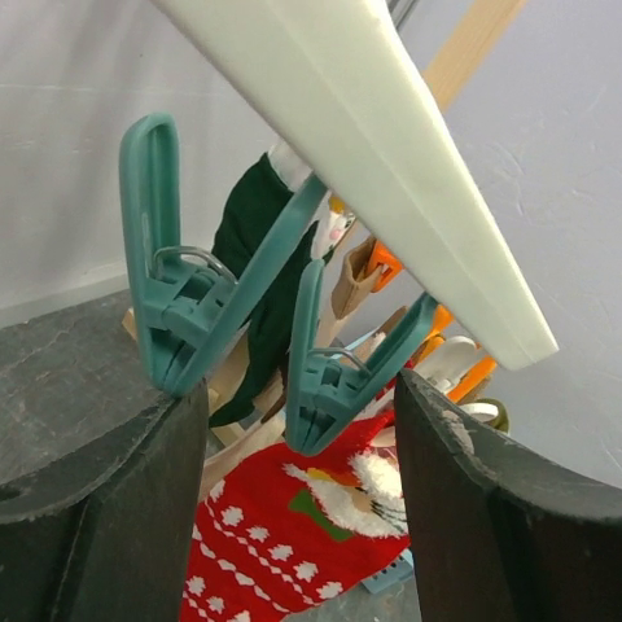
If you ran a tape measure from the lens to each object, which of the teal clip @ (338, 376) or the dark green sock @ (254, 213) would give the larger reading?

the dark green sock

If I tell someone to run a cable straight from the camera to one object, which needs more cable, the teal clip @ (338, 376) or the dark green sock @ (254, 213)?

the dark green sock

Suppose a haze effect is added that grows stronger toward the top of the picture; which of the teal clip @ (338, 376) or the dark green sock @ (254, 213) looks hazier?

the dark green sock

